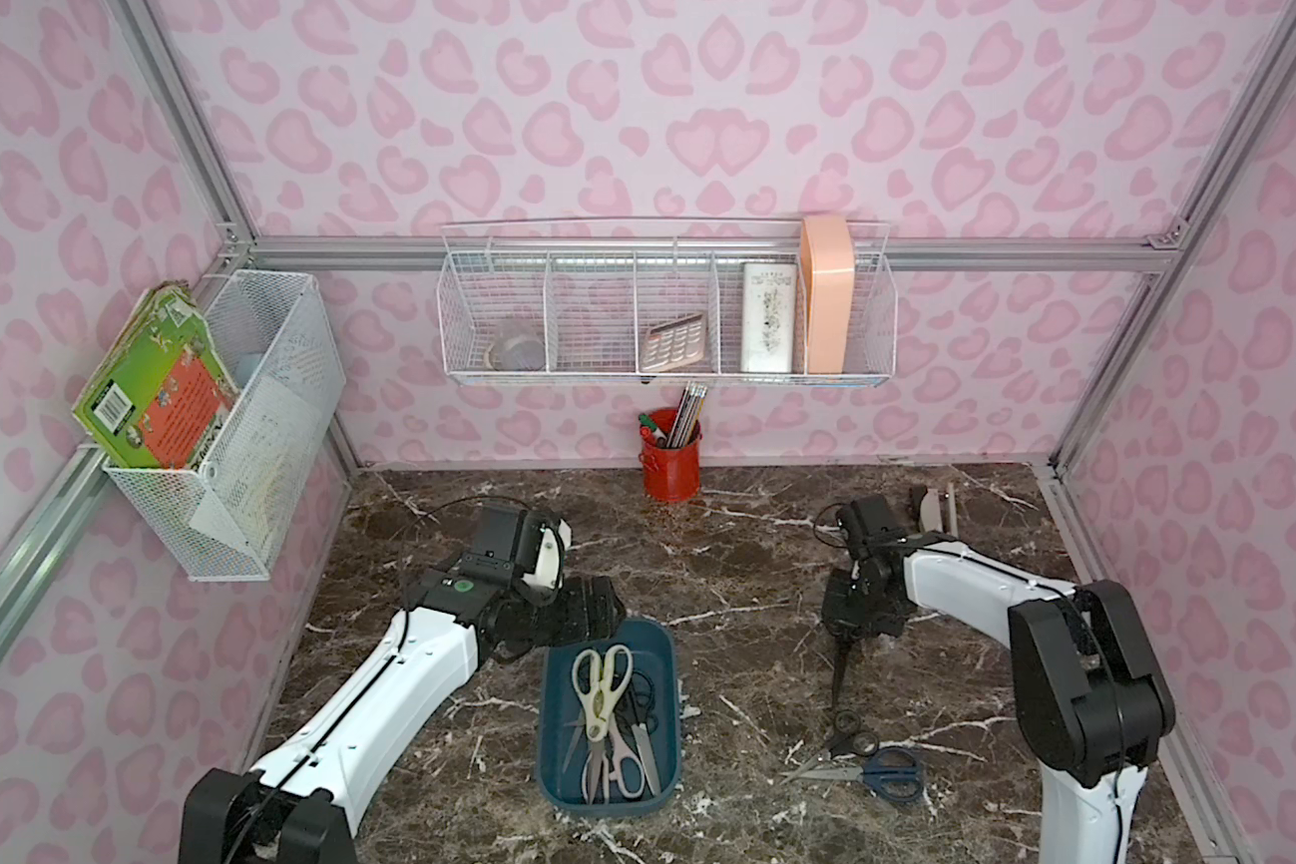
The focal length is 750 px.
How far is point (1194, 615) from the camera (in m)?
0.990
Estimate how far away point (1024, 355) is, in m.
1.122
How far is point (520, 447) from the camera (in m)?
1.252
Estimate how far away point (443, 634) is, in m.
0.570
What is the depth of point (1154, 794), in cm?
88.3
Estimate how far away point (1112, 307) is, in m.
1.058
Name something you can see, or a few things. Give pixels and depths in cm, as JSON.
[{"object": "small pink calculator", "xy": [672, 344], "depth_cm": 96.1}, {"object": "blue handled scissors", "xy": [849, 754], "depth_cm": 91.8}, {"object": "white card pack", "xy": [768, 290], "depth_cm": 93.4}, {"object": "clear tape roll", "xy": [512, 353], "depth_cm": 94.5}, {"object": "red pen cup", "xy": [668, 475], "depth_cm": 117.4}, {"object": "pens in cup", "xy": [689, 411], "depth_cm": 113.9}]
